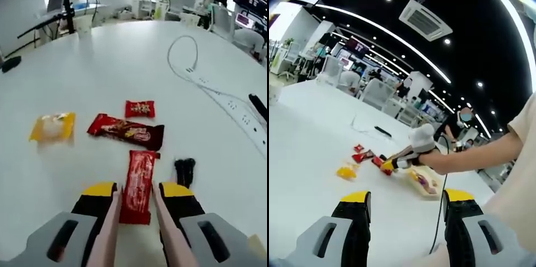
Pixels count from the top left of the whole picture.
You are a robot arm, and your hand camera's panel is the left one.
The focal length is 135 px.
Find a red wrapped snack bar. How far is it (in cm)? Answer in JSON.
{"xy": [137, 182], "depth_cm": 13.0}
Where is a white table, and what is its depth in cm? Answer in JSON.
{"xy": [91, 58], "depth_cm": 29.6}
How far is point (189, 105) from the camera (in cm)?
21.6
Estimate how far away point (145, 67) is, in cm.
27.8
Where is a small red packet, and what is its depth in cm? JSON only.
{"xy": [140, 109], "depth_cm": 19.3}
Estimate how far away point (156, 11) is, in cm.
280.8
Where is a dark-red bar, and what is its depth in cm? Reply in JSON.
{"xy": [126, 132], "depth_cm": 16.5}
